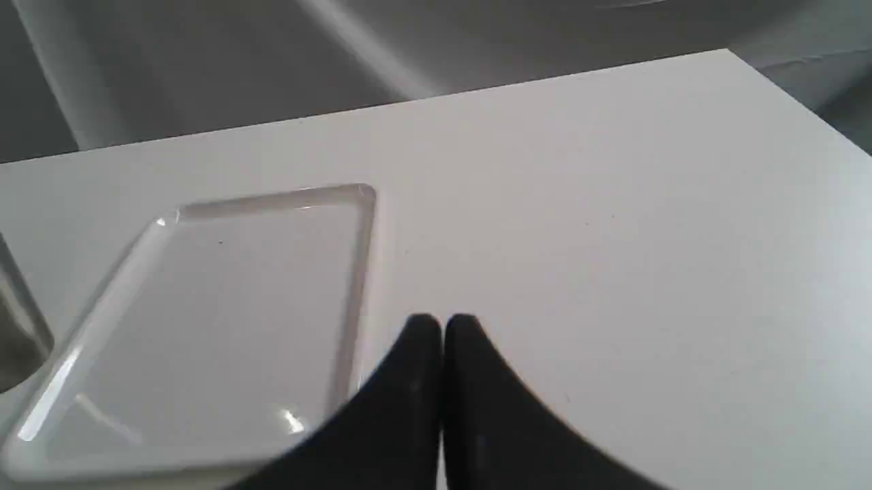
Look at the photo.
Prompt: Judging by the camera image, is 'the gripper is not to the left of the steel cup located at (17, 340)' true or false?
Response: true

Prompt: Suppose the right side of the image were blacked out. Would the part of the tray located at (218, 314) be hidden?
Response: no

